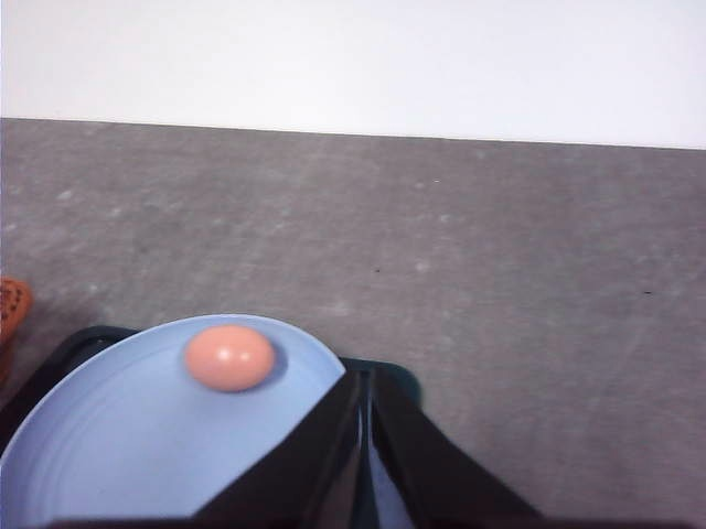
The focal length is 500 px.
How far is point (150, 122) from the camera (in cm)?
73.4
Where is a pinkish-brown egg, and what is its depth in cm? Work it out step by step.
Pixel: (226, 357)
Opposite edges: (184, 357), (274, 357)
Span in the image = 274 − 184 = 90 px
Real span ≈ 5.7 cm
Distance from the camera = focal length × real span ÷ span in the image = 500 × 5.7 ÷ 90 = 31.7 cm
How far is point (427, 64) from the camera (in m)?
0.625
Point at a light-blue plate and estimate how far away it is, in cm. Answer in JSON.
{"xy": [128, 440], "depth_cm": 30.8}
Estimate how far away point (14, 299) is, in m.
0.340
